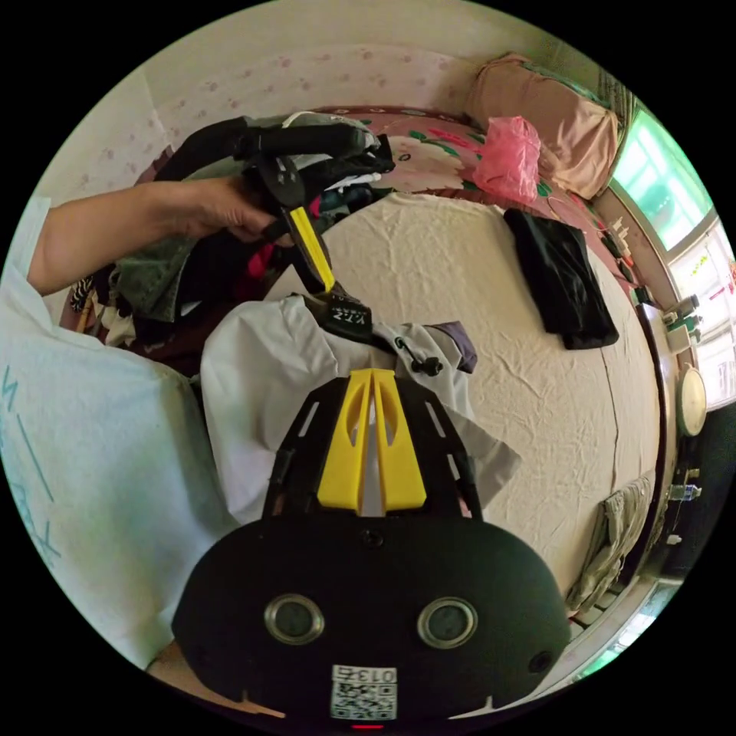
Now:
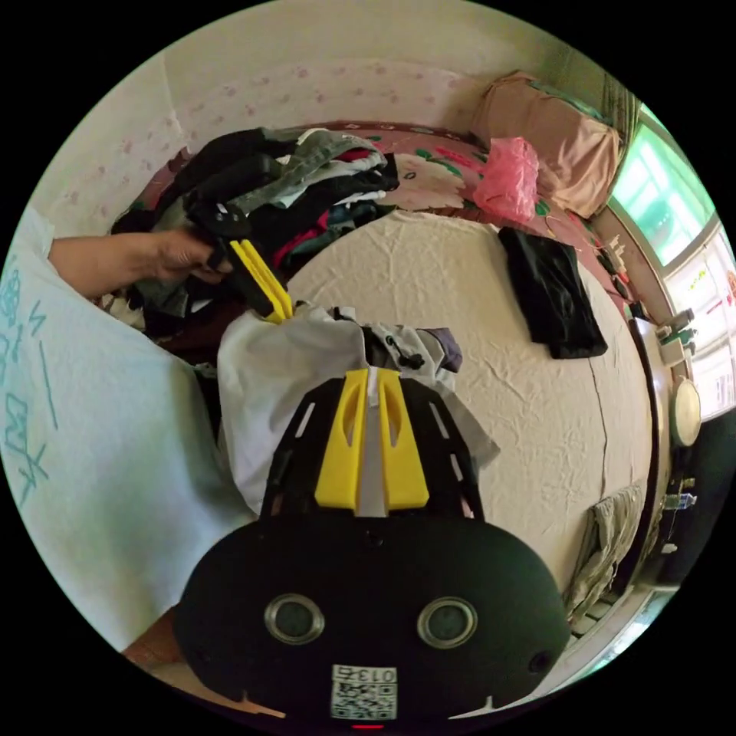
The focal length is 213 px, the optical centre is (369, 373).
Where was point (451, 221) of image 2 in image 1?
[454, 202]
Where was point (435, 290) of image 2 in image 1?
[441, 279]
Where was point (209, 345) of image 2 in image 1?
[199, 349]
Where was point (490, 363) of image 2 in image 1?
[503, 357]
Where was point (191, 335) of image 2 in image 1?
[181, 340]
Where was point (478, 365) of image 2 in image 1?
[490, 360]
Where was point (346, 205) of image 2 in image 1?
[339, 189]
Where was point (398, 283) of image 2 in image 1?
[400, 272]
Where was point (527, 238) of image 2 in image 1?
[534, 221]
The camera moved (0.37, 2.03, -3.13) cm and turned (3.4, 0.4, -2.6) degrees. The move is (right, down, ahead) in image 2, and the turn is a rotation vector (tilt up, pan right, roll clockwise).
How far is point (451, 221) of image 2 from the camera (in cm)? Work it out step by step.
Same point in image 1: (454, 202)
Lens distortion: too large to triangulate
Depth by eye ≈ 43.3 cm
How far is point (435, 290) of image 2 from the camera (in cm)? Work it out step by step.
Same point in image 1: (441, 279)
Lens distortion: too large to triangulate
Depth by eye ≈ 37.7 cm
